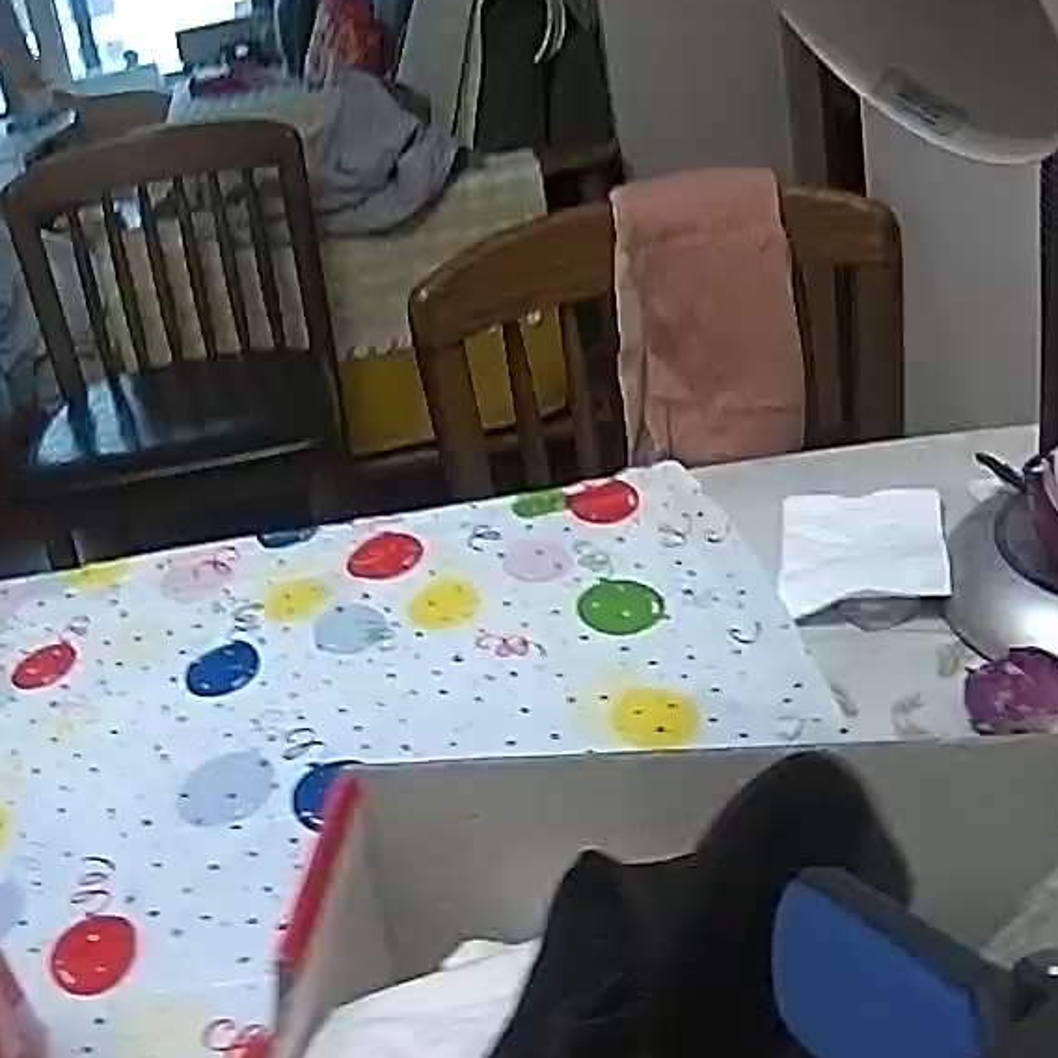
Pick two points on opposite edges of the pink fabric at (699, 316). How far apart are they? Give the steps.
Real size ~ 15.2 cm
Opposite edges: (618, 322), (793, 311)
Size in the image = sqrt((793 - 618)**2 + (322 - 311)**2) = 175 px
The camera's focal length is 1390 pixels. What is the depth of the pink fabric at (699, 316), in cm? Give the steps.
Distance = focal length * real size / size in the image = 1390 * 15.2 / 175 = 120.7 cm
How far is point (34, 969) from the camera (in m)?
0.520
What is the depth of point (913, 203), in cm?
107.1
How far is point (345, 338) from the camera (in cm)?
205.0
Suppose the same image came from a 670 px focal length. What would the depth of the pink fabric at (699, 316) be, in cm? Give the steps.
Distance = focal length * real size / size in the image = 670 * 15.2 / 175 = 58.2 cm
